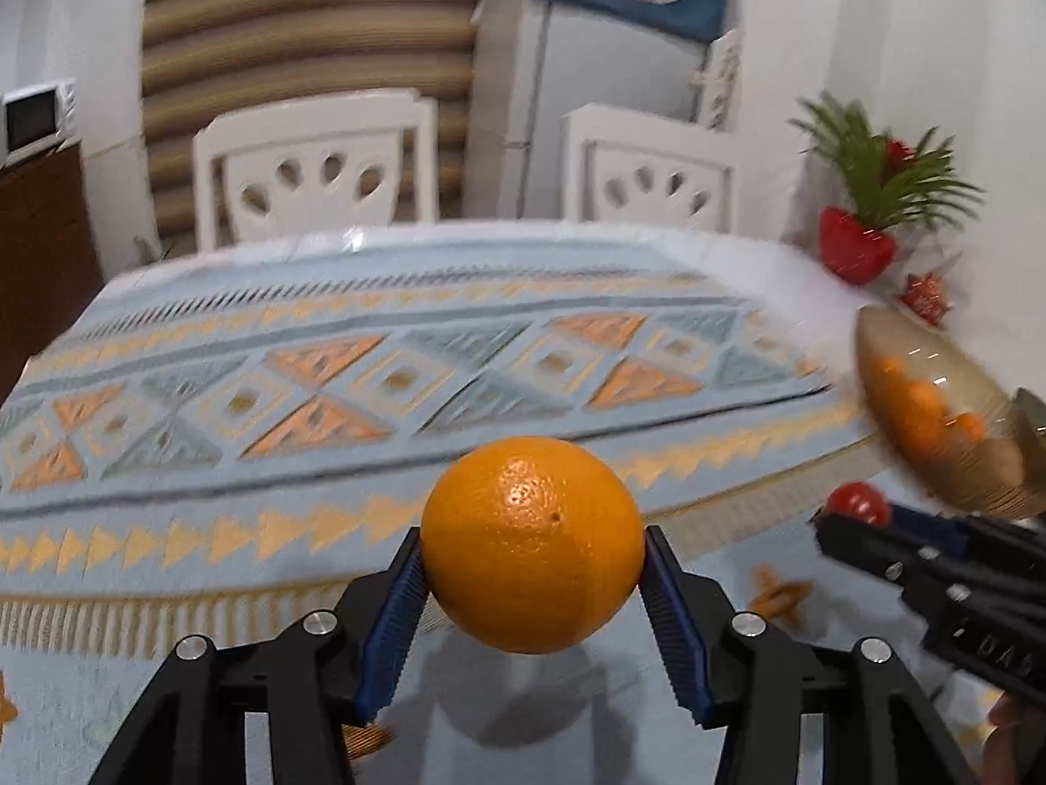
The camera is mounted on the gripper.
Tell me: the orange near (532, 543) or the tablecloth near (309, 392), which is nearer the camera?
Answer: the orange
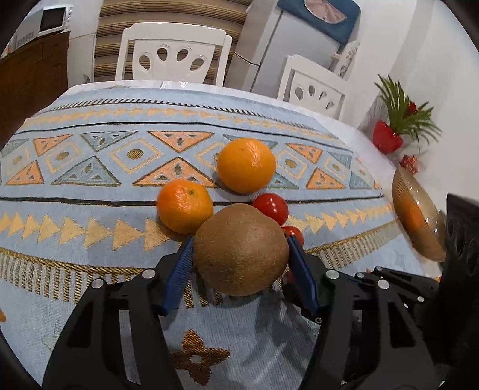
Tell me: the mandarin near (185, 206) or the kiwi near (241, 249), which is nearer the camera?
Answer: the kiwi
